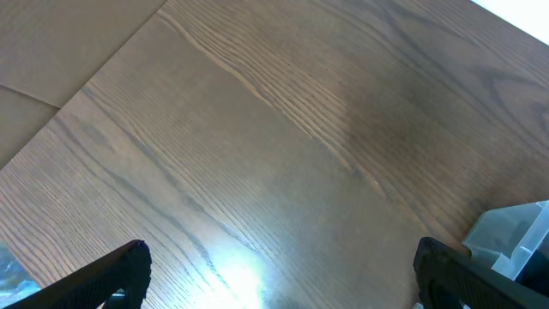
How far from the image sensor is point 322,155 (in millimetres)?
430

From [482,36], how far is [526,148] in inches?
7.54

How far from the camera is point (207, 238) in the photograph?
413mm

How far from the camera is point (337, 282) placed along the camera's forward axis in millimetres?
390

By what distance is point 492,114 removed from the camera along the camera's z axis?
1.387 feet

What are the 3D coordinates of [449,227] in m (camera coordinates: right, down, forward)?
(0.248, 0.104, 0.395)

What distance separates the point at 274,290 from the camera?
15.45 inches

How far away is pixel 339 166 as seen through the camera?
425 mm

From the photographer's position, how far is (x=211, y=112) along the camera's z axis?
457mm

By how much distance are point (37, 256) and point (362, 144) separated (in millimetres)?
530

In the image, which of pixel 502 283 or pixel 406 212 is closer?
pixel 502 283

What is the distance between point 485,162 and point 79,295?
0.496 m

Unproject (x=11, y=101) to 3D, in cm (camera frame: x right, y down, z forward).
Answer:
(-46.4, -9.3, 48.4)

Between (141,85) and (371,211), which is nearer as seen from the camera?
(371,211)

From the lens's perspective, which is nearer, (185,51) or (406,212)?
(406,212)

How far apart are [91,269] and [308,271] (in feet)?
1.195

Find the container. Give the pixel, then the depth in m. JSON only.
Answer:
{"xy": [515, 240], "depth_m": 0.278}

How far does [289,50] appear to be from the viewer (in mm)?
471
